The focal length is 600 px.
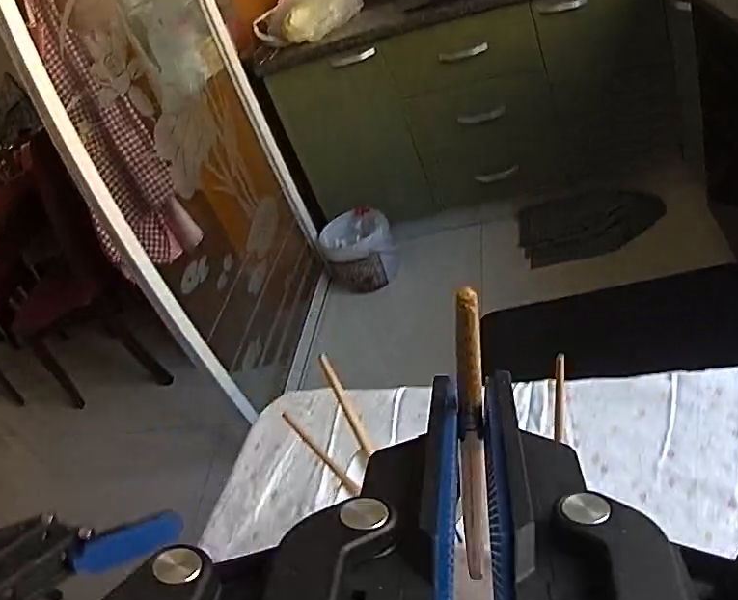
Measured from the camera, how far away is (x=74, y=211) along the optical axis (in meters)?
1.643

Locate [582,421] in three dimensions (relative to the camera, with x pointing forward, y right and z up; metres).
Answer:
(0.513, 0.192, -0.114)

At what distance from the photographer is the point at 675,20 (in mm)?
1367

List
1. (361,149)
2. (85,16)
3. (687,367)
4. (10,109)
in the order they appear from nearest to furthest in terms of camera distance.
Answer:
(85,16) < (687,367) < (361,149) < (10,109)

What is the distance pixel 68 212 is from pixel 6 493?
1167mm

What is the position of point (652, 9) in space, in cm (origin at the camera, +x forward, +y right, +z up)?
(144.9, 81.2, 85.4)

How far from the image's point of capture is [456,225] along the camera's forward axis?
212.4 centimetres

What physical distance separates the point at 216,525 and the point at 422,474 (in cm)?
55.1

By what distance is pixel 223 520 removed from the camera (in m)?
0.579

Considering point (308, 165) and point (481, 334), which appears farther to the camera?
point (308, 165)

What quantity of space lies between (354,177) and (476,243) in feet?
1.566

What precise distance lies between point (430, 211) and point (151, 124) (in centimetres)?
107.4

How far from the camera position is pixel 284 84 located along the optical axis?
71.22 inches

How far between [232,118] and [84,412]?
127.1 centimetres

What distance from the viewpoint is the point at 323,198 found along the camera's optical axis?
2100 mm

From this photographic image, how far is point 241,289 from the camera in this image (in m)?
1.602

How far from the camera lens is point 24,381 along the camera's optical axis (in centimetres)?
248.6

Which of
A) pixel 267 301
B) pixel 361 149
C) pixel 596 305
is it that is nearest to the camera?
pixel 596 305

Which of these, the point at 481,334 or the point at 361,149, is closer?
the point at 481,334

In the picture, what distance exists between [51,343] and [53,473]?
904mm

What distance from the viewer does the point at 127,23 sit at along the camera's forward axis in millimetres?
1244

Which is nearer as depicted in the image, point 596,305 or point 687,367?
point 687,367

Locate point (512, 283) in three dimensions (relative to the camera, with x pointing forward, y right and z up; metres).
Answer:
(1.796, 0.441, 0.050)
